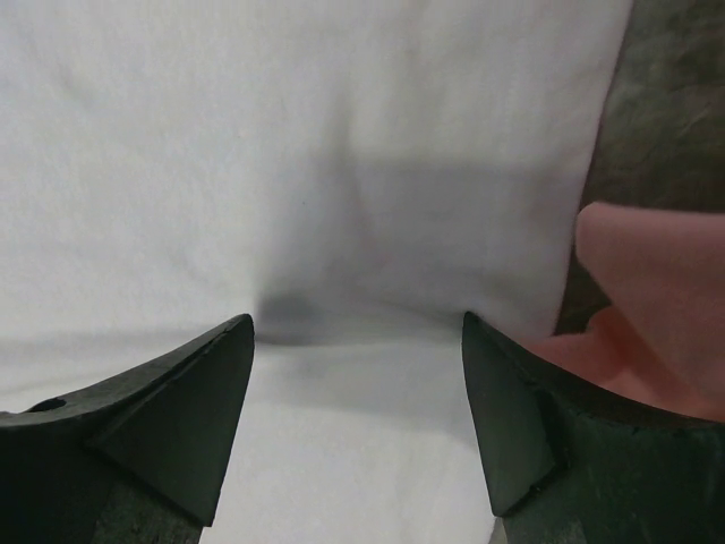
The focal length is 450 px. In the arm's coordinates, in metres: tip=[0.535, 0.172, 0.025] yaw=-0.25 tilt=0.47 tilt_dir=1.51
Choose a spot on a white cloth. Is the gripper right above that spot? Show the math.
White cloth: at (354, 172)
Going straight down, the gripper lands at: (357, 317)
Offset right in the picture ≈ 0.000 m
Offset up in the picture ≈ 0.049 m
Picture right, in the arm's axes = (cos(yaw), sin(yaw)) = (cos(-0.25), sin(-0.25)) = (0.969, -0.247)
Picture up, in the arm's axes = (-sin(yaw), cos(yaw)) = (0.247, 0.969)
Move = offset right × picture right + offset up × picture up = 0.000 × (0.969, -0.247) + 0.049 × (0.247, 0.969) = (0.012, 0.047) m
Target = tip + move = (0.535, 0.172) + (0.012, 0.047) = (0.547, 0.219) m
Length of the move = √(0.012² + 0.047²) = 0.049 m
Lined up (within 0.02 m)? 0.049 ≥ 0.02, so no
